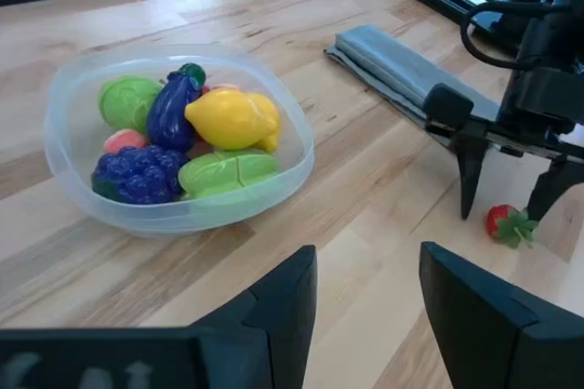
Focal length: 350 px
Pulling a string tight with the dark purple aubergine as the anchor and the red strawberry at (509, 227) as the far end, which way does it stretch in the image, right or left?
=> right
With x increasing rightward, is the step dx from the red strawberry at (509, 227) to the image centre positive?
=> no
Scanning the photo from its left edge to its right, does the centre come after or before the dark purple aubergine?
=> after
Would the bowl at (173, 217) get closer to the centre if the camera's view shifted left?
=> yes
